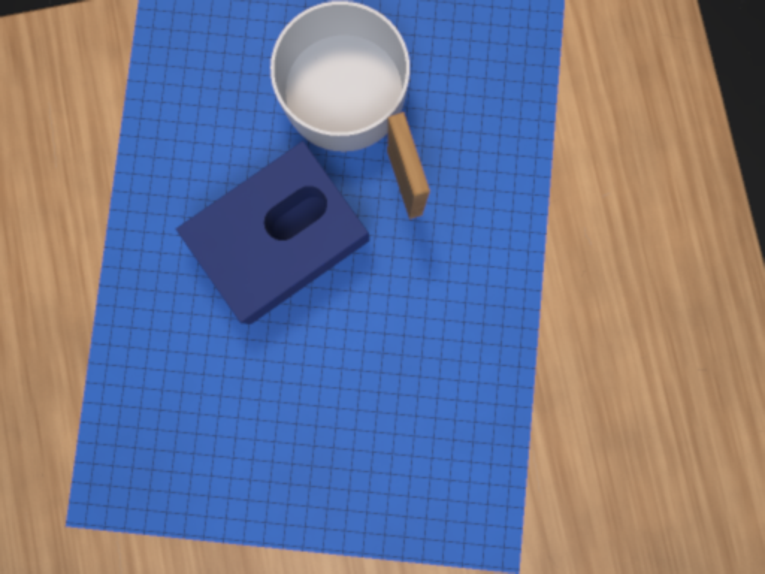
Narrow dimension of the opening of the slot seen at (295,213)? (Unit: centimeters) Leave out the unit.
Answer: 2.0
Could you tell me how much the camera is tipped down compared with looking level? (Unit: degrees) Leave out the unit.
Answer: 85
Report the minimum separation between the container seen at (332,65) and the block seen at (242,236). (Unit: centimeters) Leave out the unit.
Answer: 0.6
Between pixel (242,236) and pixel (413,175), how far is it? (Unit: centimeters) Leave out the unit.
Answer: 9.9
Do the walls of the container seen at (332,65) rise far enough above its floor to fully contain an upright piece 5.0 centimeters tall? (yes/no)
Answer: No
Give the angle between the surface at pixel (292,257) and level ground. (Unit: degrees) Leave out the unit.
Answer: 0
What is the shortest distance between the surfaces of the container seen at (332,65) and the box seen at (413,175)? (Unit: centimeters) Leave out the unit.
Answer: 0.7
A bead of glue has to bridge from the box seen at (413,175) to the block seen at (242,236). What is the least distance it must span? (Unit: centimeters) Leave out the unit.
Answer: 2.6
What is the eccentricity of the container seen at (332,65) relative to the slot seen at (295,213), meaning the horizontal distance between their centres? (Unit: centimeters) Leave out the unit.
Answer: 8.2
